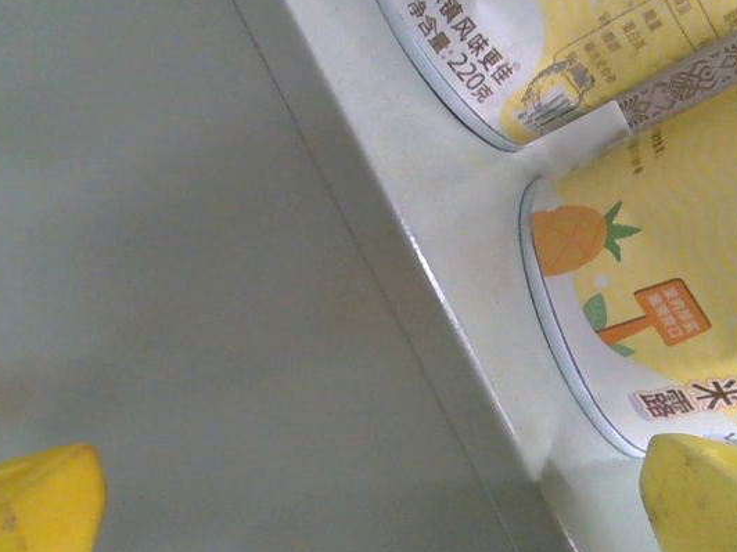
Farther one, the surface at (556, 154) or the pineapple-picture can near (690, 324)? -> surface at (556, 154)
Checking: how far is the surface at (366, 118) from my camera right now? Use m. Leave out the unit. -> 0.091
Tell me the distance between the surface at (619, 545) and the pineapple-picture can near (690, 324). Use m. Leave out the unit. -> 0.045
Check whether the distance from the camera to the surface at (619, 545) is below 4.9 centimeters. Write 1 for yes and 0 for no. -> 0
